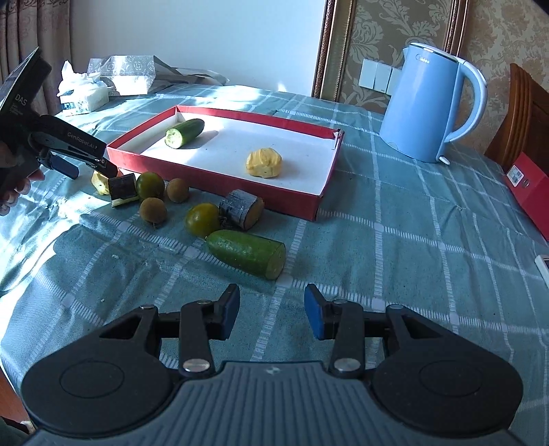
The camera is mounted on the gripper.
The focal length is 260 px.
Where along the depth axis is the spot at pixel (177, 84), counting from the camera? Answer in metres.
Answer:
0.668
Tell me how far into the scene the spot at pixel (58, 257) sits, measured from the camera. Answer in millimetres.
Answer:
204
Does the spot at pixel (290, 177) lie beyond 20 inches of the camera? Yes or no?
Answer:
no
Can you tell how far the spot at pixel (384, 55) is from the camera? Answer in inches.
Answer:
22.1
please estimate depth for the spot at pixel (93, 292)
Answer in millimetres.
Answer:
186
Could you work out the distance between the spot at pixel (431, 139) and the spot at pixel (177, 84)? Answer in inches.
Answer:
27.9
